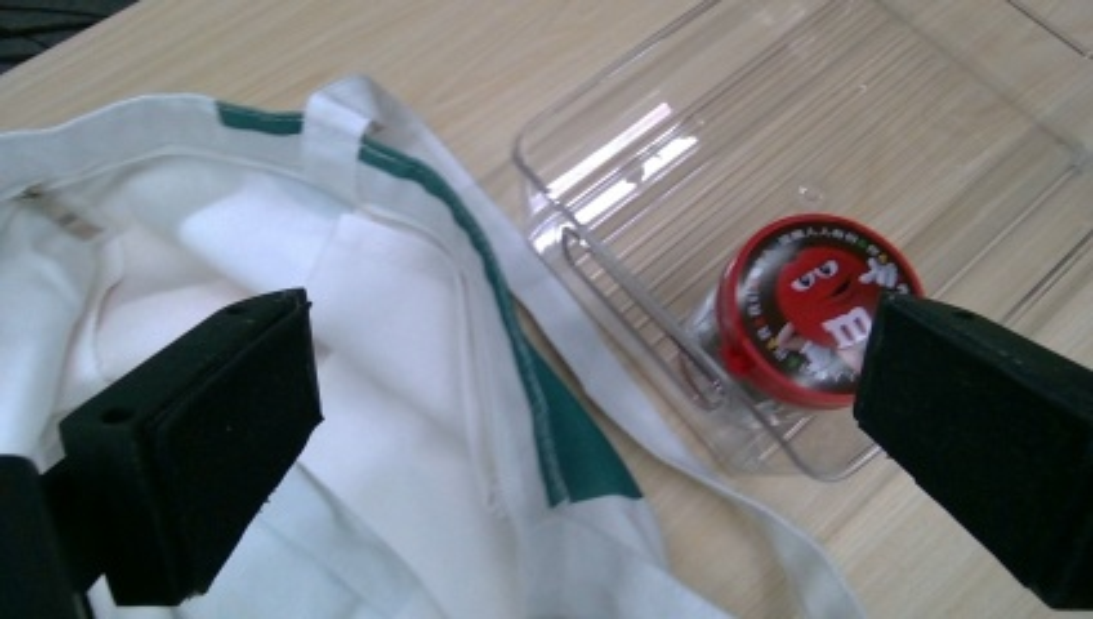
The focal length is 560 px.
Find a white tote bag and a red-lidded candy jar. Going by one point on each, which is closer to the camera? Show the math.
White tote bag: at (398, 326), depth ≈ 21.9 cm
Red-lidded candy jar: at (810, 310), depth ≈ 17.6 cm
Depths: 17.6 < 21.9
Closer: red-lidded candy jar
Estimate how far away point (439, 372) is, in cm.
21.6
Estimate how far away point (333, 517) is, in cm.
23.0
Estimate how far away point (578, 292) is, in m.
0.264
